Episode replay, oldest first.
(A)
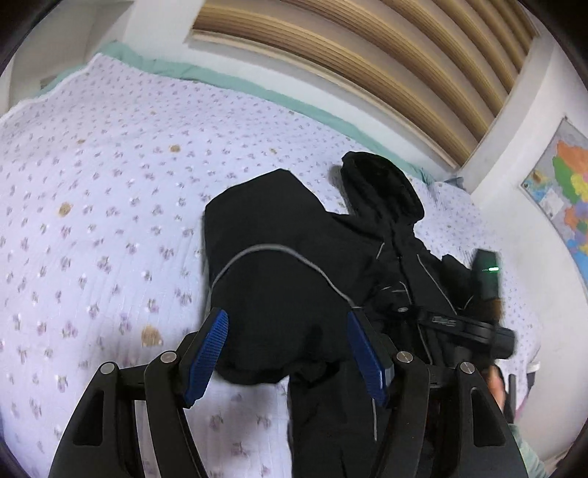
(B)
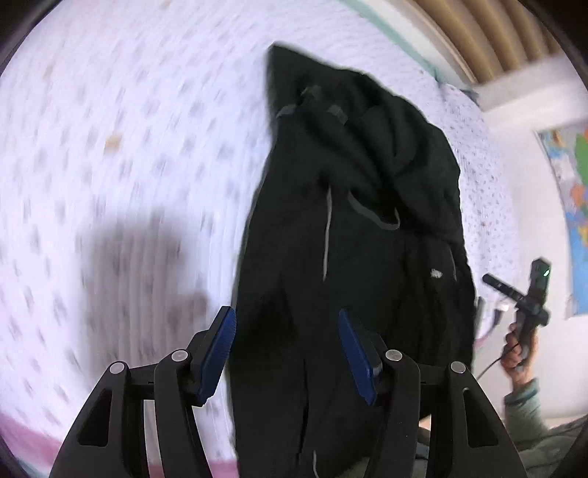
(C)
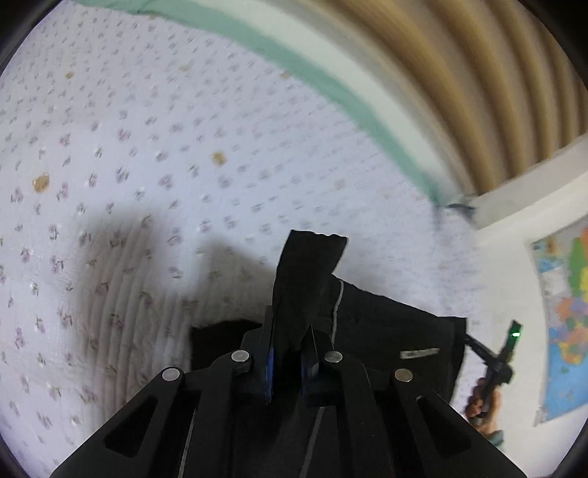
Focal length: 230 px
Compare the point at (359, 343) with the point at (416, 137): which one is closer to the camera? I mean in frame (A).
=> The point at (359, 343).
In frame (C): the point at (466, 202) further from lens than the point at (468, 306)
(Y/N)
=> Y.
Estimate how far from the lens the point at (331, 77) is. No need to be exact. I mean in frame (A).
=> 66 cm.
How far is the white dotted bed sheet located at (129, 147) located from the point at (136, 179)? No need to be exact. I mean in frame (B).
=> 4 cm.
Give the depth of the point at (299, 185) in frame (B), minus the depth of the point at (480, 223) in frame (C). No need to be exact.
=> -53 cm.
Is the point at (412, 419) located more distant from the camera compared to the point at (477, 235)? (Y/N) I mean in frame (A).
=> N.
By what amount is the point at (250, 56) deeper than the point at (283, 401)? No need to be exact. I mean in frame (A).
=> 41 cm.
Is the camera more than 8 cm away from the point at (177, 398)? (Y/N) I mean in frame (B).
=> N.
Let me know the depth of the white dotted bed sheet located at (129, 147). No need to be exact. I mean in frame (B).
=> 19 cm.
